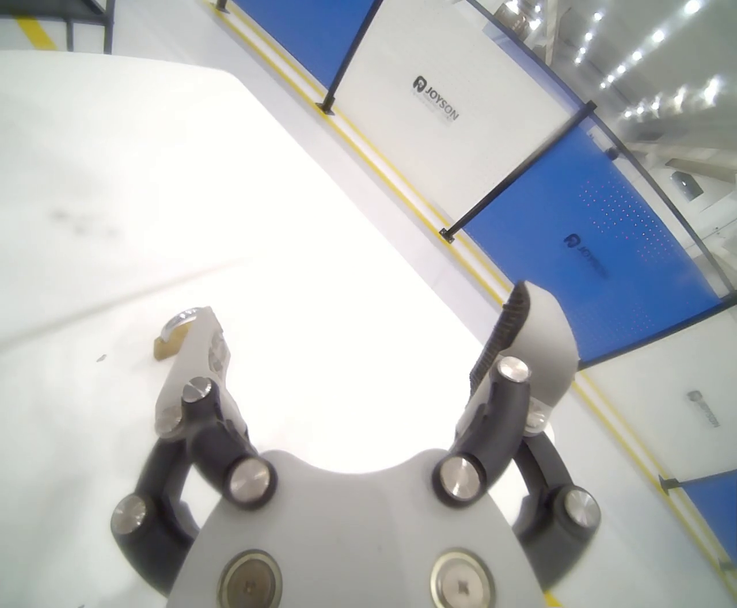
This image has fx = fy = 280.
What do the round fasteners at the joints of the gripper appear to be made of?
They appear to be made of metal.
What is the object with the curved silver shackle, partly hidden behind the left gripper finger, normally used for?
It is normally used for securing things such as doors, gates or lockers against unauthorised opening.
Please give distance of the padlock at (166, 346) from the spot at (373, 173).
2.04 m
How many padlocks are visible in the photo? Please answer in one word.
One
